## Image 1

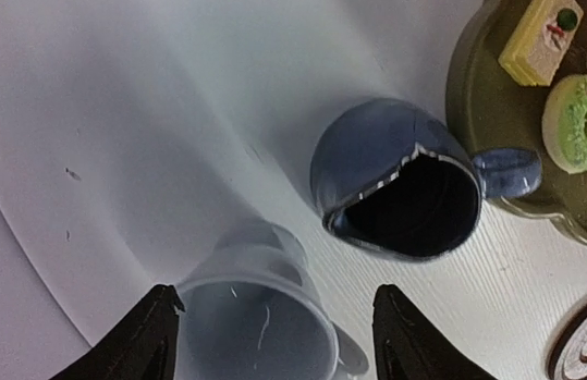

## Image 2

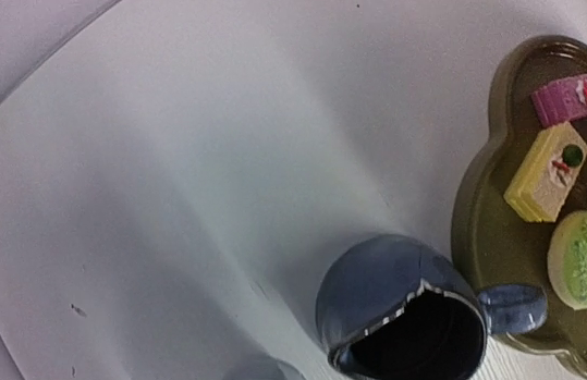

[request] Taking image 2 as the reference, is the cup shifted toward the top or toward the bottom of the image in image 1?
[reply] Toward the top
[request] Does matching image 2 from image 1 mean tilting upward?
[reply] Yes
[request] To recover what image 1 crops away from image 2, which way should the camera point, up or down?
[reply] Up
